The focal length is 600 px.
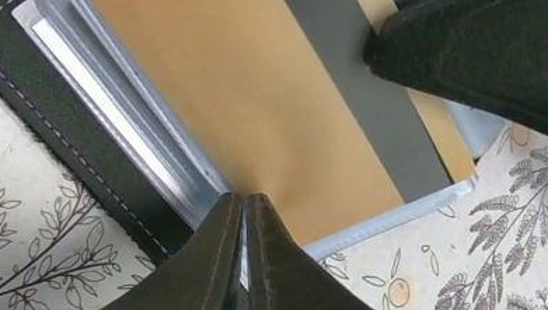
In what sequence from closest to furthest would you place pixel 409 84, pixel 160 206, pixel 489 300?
1. pixel 409 84
2. pixel 160 206
3. pixel 489 300

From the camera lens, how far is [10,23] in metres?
0.131

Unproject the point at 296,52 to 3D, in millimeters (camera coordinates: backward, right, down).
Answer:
(-128, 5, -22)

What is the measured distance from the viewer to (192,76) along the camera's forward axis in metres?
0.132

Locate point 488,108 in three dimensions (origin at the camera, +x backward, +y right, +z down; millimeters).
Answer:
(-123, 43, -10)

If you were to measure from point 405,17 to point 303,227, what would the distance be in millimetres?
58

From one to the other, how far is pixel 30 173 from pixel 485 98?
3.92 inches

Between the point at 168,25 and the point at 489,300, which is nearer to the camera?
the point at 168,25

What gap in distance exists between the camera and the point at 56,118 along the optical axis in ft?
0.447

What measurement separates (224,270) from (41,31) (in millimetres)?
75

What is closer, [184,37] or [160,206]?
[184,37]

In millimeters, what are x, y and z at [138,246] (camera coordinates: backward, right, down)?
(-147, -33, 22)

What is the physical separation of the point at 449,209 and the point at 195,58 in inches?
4.67

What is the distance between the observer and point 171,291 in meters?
0.086

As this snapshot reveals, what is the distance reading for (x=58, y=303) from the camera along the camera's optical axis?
0.445 ft

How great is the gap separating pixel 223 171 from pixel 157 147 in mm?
18

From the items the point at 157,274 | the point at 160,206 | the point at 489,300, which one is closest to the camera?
the point at 157,274

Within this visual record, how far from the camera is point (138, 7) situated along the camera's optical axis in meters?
0.125

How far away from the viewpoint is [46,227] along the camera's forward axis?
135 mm

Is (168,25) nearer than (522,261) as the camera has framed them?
Yes

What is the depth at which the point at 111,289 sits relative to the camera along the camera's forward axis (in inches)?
5.62

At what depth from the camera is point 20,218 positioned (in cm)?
13.2
